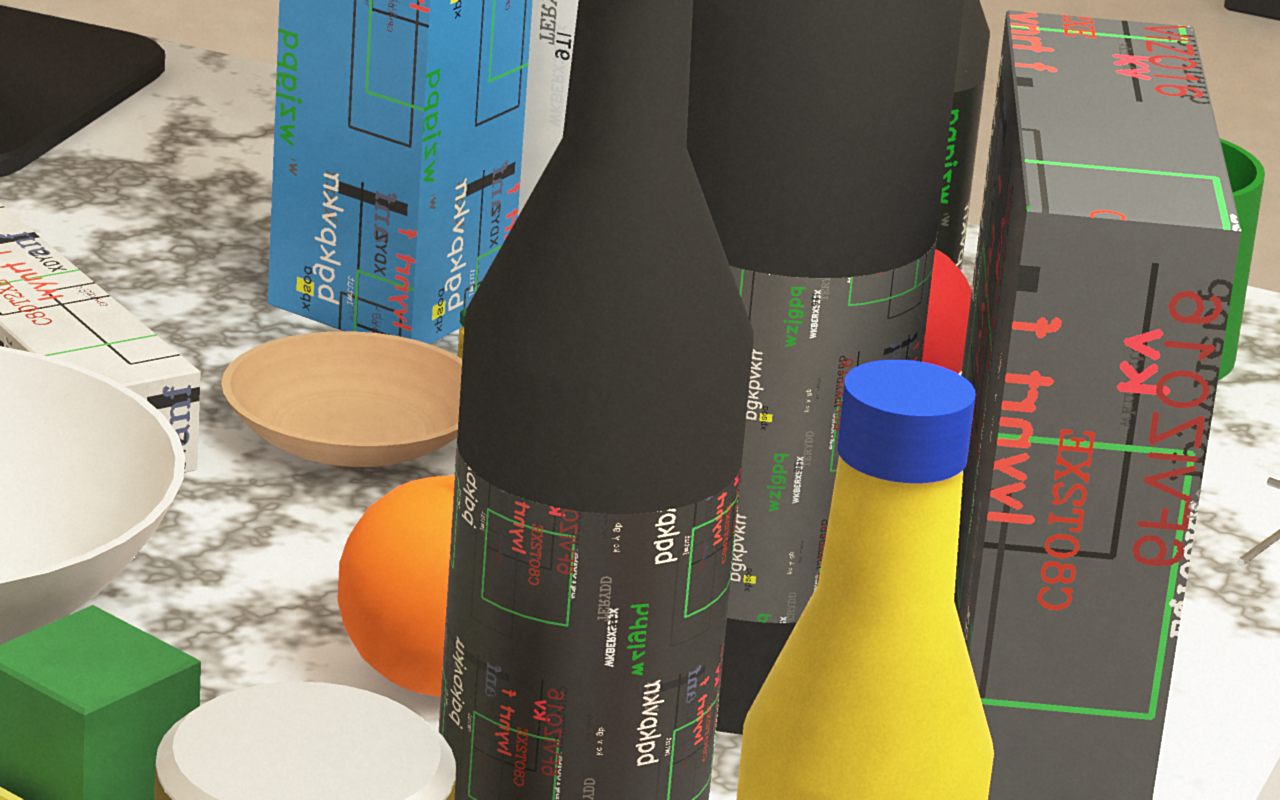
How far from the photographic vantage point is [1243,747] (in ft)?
3.964

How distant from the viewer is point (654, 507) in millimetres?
992

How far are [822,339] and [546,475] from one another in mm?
171

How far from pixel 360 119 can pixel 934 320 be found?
0.221m

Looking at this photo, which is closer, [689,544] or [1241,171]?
[689,544]

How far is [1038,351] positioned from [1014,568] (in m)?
0.069

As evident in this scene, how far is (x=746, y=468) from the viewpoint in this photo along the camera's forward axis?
1153 millimetres

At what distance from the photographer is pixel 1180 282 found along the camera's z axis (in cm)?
106.7

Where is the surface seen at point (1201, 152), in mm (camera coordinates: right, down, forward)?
(162, -71, 1110)

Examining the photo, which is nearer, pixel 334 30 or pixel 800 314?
pixel 800 314

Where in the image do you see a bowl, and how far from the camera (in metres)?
[348,396], 1.379 metres

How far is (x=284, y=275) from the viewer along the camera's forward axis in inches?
56.92

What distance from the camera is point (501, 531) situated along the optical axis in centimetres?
100.1

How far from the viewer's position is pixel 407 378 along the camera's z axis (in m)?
1.383

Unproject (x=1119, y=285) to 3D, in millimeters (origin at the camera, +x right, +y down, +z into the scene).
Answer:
(133, -32, 1068)

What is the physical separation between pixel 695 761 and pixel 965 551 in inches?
6.50

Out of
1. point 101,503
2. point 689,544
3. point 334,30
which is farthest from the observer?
point 334,30

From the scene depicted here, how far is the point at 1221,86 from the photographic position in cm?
362.3
